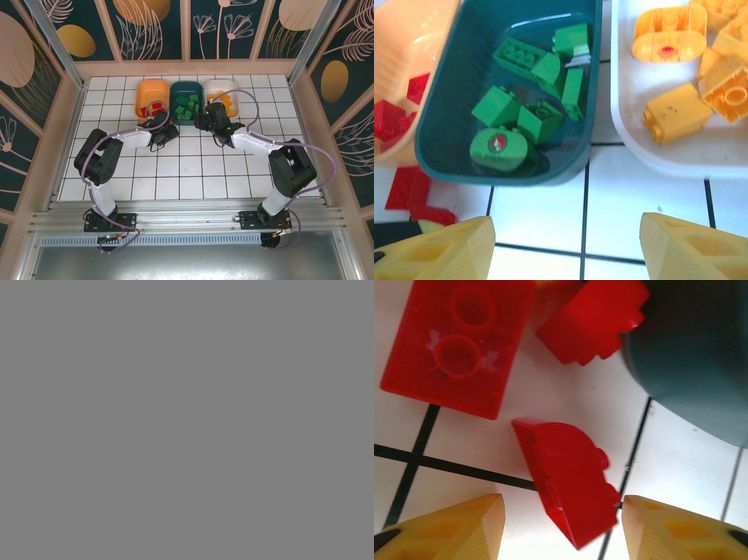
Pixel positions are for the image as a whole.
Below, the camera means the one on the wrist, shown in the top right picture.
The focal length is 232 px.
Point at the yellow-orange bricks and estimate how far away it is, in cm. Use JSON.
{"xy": [678, 117], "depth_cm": 17.8}
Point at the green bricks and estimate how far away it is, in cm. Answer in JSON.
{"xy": [531, 111], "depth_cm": 23.3}
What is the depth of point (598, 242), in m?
0.19
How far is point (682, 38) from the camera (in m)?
0.20
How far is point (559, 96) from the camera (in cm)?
24.6
